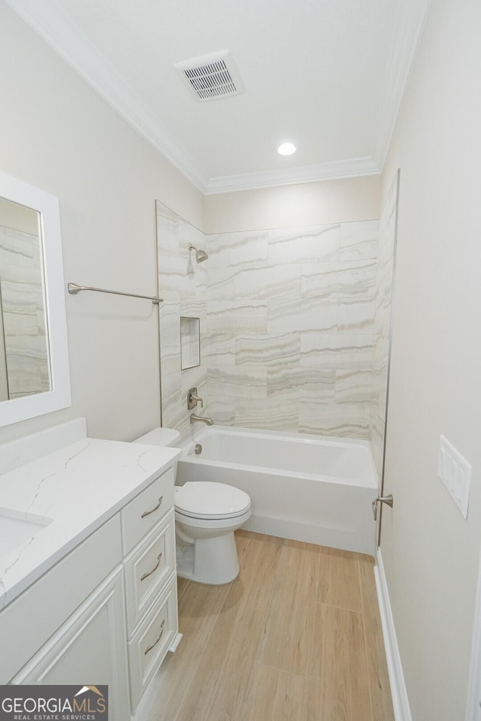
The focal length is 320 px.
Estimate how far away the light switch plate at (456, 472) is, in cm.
73.0
